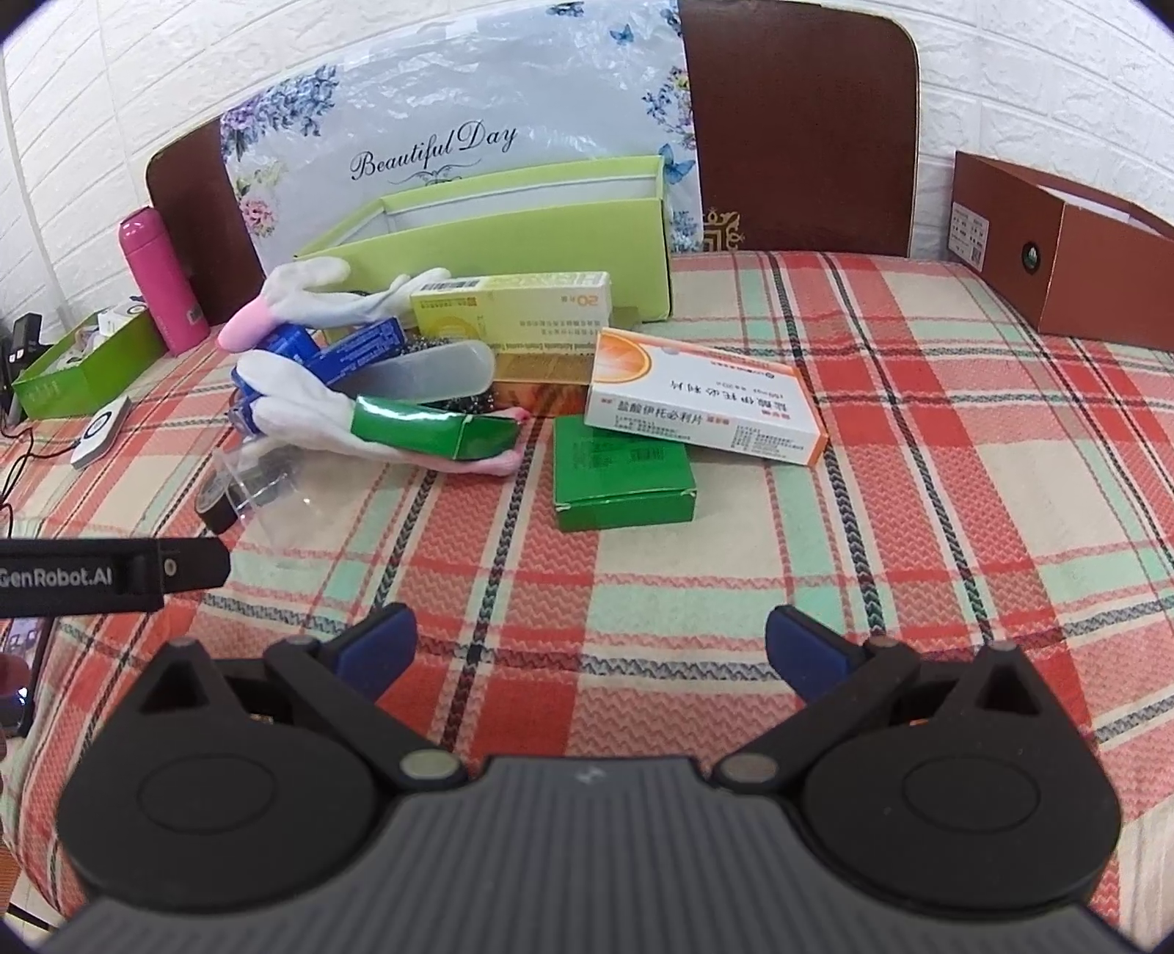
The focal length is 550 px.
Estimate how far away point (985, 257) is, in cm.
35.5
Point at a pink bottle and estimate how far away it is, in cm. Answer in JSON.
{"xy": [177, 296], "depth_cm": 49.5}
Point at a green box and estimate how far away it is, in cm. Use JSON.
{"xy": [613, 478], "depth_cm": 23.3}
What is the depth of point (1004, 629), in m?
0.166
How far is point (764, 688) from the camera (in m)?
0.173
